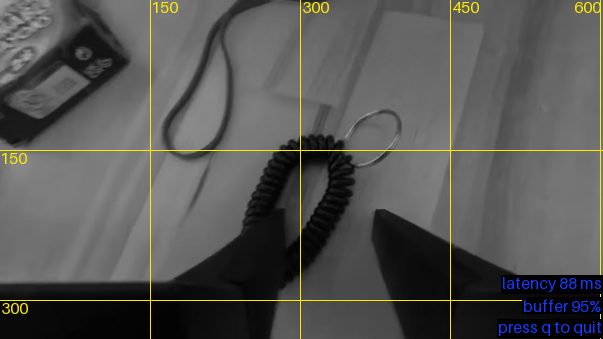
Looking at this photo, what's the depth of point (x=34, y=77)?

12.8 cm

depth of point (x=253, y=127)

12.1 cm

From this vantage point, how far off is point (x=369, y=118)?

11.2 cm

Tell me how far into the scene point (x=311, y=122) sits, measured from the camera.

11.7 cm

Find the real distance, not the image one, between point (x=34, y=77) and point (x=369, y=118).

14.1 cm

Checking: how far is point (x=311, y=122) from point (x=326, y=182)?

2.4 cm

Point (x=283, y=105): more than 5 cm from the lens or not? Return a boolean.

True

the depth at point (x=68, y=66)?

13.2 cm

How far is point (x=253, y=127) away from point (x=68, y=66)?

8.9 cm

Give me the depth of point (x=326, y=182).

11.0 cm

